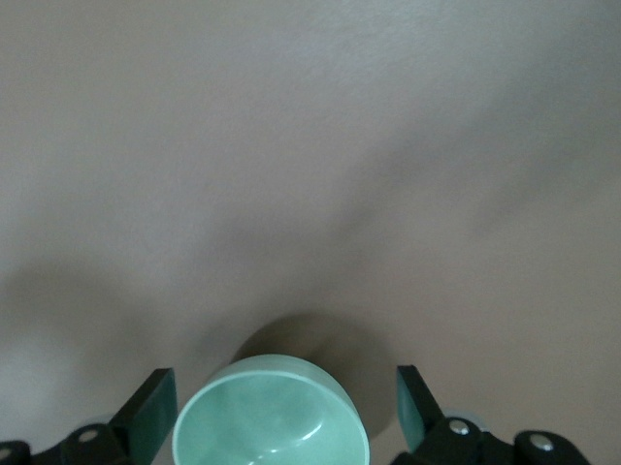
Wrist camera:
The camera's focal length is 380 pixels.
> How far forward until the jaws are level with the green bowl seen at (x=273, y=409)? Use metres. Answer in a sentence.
In the gripper's forward direction, the gap from the tips to the green bowl seen at (x=273, y=409) measures 0.119 metres.
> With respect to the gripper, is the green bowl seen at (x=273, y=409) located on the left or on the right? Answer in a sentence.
Measured against the claw, the green bowl seen at (x=273, y=409) lies left.
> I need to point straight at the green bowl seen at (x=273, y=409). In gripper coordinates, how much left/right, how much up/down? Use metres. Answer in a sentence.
Move the gripper 0.019 metres to the left and 0.092 metres down.
